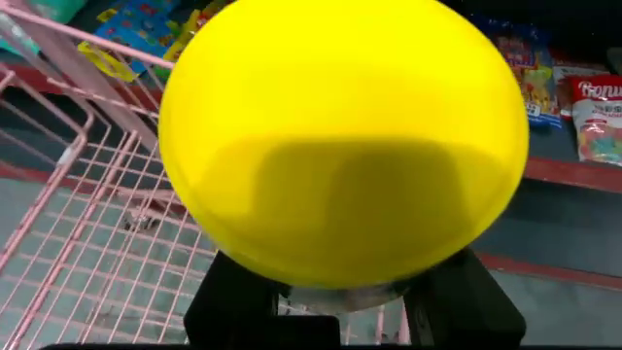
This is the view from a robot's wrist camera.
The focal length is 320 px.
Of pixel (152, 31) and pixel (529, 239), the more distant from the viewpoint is pixel (529, 239).
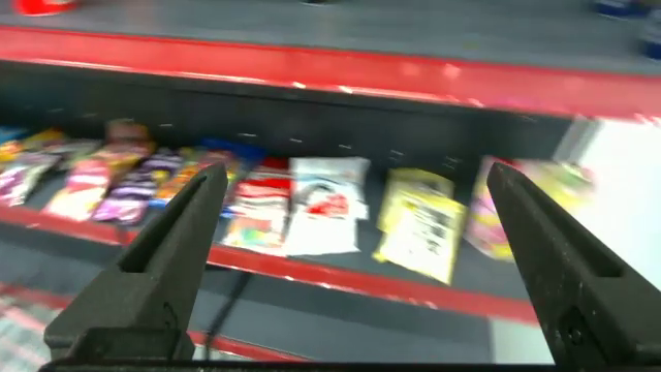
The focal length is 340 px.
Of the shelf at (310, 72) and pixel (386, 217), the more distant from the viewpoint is pixel (386, 217).
